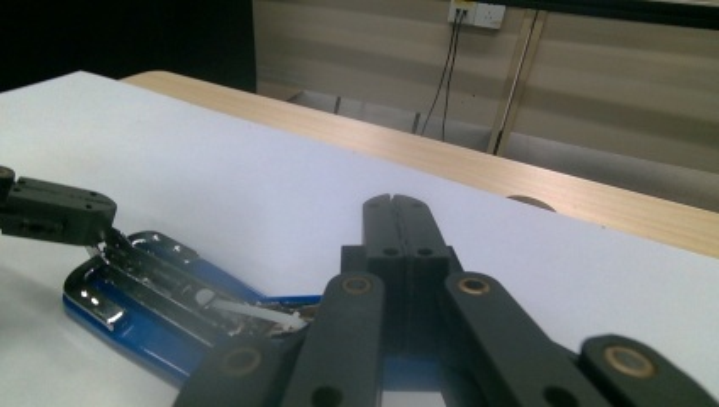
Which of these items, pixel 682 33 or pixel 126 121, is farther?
pixel 682 33

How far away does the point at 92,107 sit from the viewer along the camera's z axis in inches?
14.95

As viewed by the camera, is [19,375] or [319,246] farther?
[319,246]

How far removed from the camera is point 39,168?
28.8 cm

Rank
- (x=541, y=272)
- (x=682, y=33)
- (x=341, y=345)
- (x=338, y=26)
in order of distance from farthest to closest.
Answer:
(x=338, y=26) → (x=682, y=33) → (x=541, y=272) → (x=341, y=345)

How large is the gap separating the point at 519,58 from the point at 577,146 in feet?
1.319

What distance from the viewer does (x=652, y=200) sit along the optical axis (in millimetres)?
321

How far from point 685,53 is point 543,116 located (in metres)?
0.391

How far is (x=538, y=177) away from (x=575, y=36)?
41.20 inches

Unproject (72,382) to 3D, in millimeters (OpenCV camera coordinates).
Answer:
(-124, 78, 158)

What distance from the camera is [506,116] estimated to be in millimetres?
1313

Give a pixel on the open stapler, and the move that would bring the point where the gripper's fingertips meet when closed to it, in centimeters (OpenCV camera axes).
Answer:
(128, 312), offset (-11.6, 4.5, 5.8)

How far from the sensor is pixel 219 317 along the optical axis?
0.153 metres

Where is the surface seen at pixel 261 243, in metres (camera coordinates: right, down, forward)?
(-0.061, 0.025, 0.231)

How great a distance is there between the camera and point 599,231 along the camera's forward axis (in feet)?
0.825

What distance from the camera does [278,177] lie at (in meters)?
0.290

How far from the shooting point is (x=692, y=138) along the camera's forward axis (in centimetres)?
112.7

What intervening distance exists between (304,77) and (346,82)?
192mm
